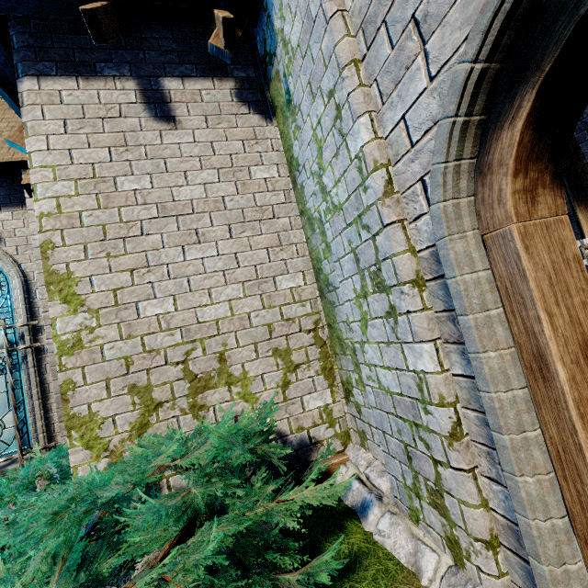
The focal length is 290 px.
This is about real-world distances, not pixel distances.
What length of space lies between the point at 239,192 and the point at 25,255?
16.1ft

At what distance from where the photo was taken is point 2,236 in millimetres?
5652

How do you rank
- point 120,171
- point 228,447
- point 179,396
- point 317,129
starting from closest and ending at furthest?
1. point 228,447
2. point 317,129
3. point 179,396
4. point 120,171

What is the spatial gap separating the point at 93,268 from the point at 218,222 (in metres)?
1.47

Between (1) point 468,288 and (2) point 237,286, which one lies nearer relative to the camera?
(1) point 468,288

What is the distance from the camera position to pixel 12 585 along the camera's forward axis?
6.46 ft

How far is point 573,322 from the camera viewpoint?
1.29m

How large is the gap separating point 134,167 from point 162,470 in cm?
328

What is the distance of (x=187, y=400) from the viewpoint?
3273mm

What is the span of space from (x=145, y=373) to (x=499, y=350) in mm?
3227

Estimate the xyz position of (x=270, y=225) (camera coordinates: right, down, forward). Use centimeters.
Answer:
(-31, -89, 384)

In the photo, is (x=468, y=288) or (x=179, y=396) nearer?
(x=468, y=288)

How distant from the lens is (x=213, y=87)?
13.0ft

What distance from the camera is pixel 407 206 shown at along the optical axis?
180cm

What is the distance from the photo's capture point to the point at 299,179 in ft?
12.0

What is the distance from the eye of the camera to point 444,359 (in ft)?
5.67

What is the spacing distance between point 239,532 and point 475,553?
4.64ft

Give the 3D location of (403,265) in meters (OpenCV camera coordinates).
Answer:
(0.67, -0.18, 1.80)

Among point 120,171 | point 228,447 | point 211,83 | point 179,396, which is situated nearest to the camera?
point 228,447

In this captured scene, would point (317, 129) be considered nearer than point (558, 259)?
No

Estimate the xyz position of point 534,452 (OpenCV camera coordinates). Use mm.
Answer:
(1047, 691, 1281)

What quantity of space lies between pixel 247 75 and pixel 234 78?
0.20m

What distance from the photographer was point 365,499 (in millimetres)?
2764
